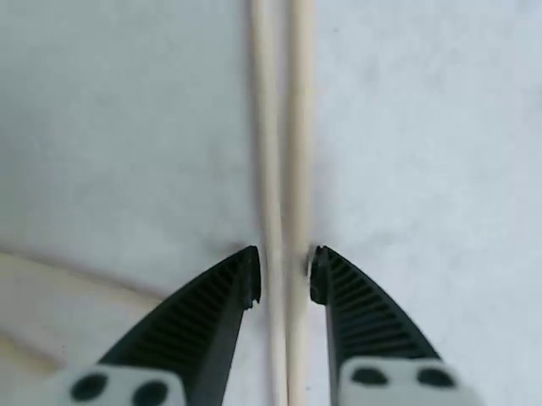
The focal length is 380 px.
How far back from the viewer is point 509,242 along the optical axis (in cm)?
13.5

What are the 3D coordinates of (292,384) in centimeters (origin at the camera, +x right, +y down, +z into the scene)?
(0.6, 7.3, 15.5)

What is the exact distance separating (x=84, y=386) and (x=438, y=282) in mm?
118

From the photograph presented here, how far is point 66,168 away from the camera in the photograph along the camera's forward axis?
0.135m

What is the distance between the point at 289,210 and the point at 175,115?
0.050 meters

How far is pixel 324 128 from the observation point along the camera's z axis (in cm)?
12.3

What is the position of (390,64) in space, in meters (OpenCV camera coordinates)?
(0.034, -0.043, 0.118)

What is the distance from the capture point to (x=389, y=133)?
0.410 feet

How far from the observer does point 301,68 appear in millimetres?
116

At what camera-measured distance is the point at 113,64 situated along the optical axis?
12.3 centimetres

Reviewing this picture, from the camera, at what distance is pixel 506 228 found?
13.4cm

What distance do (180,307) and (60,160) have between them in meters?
0.073

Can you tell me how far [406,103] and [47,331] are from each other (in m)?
0.165

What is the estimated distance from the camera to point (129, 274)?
14.8 cm

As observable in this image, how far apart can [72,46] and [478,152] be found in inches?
5.33

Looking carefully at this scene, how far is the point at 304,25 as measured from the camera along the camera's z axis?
112 mm

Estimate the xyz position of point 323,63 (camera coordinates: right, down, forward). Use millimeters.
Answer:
(13, -42, 115)
